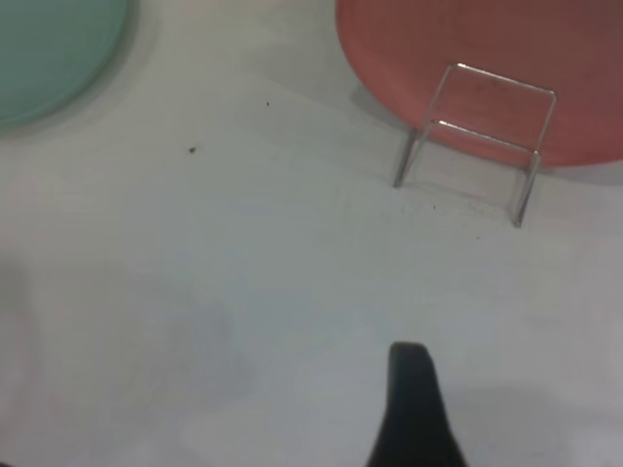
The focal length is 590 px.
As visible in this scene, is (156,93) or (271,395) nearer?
(271,395)

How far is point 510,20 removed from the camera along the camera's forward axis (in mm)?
349

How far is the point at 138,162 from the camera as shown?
1.463ft

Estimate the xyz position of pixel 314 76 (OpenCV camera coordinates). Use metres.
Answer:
(0.007, -0.123, 0.450)

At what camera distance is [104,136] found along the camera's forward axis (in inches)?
17.92

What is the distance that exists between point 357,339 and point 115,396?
16.7 cm

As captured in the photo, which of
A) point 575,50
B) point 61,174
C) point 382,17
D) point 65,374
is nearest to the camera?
point 575,50

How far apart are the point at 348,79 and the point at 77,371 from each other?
0.284m

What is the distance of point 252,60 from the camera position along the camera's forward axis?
0.460 meters

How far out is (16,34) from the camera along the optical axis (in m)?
0.487

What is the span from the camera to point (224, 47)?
0.466 m

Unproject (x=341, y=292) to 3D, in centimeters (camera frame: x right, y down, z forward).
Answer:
(2.4, 3.7, 40.2)

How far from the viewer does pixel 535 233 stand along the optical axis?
0.400 m

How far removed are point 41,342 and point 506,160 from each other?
0.345 meters

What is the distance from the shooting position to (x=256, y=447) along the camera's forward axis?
38.1 cm

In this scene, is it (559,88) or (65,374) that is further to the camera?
(65,374)

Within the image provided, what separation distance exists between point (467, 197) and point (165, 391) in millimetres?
244

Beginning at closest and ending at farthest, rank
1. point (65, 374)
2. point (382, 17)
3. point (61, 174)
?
point (382, 17) → point (65, 374) → point (61, 174)

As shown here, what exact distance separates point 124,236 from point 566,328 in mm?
307

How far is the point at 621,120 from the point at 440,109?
112 millimetres

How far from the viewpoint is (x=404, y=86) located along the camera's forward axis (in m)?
0.406

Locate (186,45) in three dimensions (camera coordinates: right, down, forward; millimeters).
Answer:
(-94, -153, 470)

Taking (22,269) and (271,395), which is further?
(22,269)
